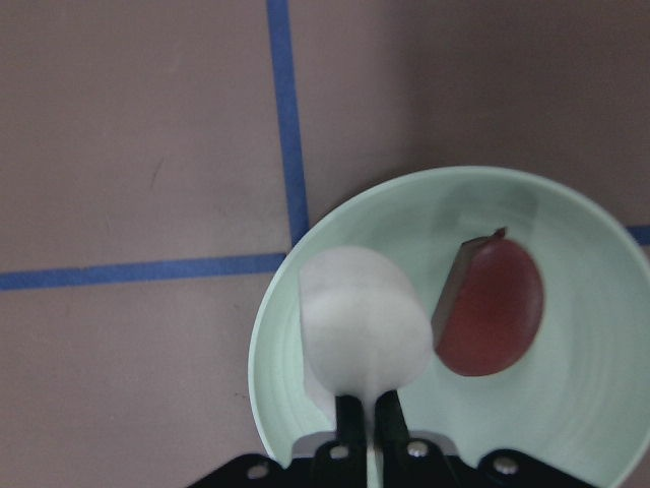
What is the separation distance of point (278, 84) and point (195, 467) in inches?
8.55

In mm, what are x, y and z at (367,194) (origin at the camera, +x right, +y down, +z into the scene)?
(18, -23, 209)

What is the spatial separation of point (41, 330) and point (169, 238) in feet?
0.303

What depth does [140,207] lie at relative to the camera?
0.799 ft

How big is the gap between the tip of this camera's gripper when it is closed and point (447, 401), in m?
0.107

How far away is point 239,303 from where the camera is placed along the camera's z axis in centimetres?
25.1

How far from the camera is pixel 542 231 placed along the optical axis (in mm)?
222

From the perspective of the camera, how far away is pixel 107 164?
0.240 metres

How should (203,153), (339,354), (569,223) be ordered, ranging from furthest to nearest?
(203,153)
(569,223)
(339,354)

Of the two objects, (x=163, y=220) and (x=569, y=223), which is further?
(x=163, y=220)

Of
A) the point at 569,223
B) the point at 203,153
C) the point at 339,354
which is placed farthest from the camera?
the point at 203,153

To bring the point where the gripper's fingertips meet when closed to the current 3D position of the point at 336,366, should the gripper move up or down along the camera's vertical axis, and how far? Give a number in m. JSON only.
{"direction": "up", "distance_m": 0.022}

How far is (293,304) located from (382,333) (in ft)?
0.349

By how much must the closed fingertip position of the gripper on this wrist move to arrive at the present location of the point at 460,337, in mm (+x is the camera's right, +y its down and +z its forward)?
(46, -18, 46)

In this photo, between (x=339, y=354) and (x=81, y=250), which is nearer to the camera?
(x=339, y=354)

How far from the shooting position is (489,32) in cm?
21.7

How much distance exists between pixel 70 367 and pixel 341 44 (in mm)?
226

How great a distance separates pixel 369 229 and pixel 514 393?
11.8cm

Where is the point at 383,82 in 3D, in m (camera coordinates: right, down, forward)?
(0.026, -0.077, 0.223)

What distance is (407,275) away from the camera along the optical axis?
0.238 metres

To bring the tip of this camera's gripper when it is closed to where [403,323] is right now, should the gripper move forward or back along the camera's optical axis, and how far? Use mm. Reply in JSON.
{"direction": "back", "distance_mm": 24}

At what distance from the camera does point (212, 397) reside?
263 millimetres

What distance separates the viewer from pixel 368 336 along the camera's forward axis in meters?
0.135

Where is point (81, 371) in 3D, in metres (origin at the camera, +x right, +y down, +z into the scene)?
(-0.138, 0.071, 0.264)

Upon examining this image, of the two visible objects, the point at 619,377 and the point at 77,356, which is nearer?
the point at 619,377

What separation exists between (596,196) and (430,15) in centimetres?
11.7

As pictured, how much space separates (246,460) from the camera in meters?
0.107
